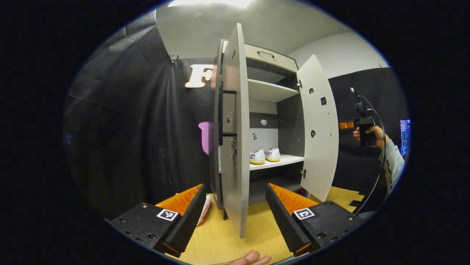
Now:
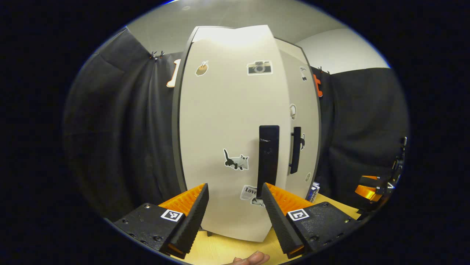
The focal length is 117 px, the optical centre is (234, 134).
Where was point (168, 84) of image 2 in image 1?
[186, 85]
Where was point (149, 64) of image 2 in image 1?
[168, 66]
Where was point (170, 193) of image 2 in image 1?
[181, 185]
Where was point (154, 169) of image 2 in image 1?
[166, 160]
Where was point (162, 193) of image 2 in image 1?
[172, 185]
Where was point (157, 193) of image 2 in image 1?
[167, 185]
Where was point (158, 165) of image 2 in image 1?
[172, 155]
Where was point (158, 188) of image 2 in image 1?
[168, 180]
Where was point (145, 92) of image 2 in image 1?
[164, 89]
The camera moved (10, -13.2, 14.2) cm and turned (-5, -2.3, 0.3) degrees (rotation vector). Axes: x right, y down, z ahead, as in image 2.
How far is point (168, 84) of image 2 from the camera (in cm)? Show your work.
Match in image 1: (186, 85)
Lens distortion: too large to triangulate
Depth by eye: about 68.5 cm
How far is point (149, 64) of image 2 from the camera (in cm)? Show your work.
Match in image 1: (168, 66)
Lens distortion: too large to triangulate
Depth by eye: about 59.3 cm
